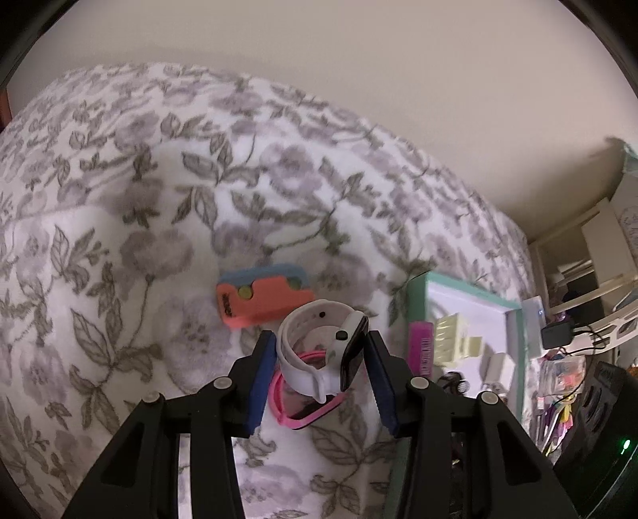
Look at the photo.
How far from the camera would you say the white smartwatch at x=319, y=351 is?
0.179m
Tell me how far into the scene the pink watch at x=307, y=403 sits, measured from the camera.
0.172m
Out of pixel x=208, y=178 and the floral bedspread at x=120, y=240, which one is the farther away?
pixel x=208, y=178
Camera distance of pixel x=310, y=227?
0.227m
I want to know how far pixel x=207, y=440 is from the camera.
0.050m
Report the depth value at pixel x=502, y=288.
0.323m
